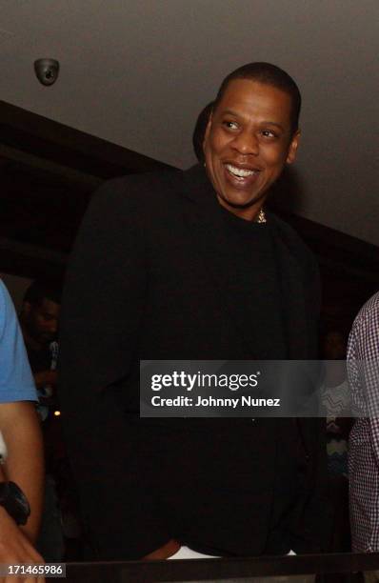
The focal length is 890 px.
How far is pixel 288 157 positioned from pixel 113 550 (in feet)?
2.64

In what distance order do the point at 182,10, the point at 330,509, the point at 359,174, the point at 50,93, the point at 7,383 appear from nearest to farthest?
the point at 7,383 → the point at 330,509 → the point at 182,10 → the point at 50,93 → the point at 359,174

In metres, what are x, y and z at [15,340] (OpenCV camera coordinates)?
(-0.26, 0.07, 1.32)

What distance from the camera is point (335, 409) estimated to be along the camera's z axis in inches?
147

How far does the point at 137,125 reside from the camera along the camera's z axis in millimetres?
4949

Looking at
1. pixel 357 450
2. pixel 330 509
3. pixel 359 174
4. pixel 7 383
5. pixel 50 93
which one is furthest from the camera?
pixel 359 174

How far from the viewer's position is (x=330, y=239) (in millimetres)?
7020

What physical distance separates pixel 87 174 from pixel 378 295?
13.4ft

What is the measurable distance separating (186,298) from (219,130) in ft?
1.18

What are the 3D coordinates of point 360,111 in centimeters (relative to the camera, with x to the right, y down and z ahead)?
(90, -95, 468)

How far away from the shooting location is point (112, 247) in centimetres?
142

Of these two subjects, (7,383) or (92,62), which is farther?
(92,62)

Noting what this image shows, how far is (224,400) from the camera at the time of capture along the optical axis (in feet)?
4.78

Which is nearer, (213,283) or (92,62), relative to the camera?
(213,283)

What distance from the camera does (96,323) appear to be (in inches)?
54.8

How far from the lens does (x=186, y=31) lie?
3.84m

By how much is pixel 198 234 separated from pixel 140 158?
3965mm

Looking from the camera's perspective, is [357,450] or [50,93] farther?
[50,93]

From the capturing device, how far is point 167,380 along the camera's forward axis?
56.2 inches

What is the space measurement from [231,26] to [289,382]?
2607 millimetres

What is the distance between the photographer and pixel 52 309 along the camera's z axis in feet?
13.5

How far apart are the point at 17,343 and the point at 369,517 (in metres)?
0.86

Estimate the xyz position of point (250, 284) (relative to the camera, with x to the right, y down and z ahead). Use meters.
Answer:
(0.11, -0.01, 1.54)
